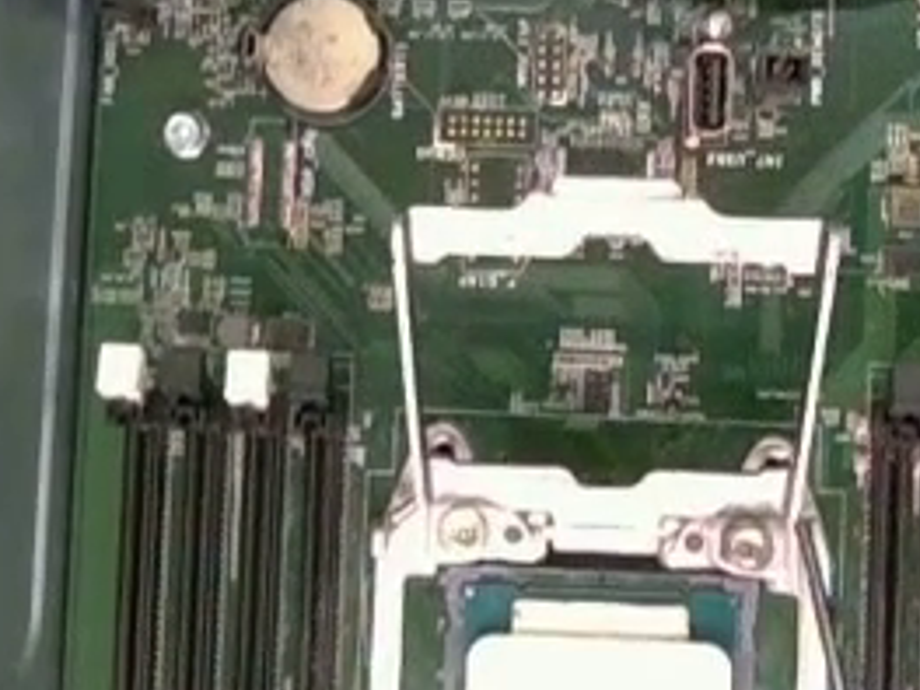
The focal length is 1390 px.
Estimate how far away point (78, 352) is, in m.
0.236
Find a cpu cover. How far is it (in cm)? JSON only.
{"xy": [613, 208], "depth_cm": 23.5}
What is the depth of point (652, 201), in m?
0.235
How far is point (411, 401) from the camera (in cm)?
23.0
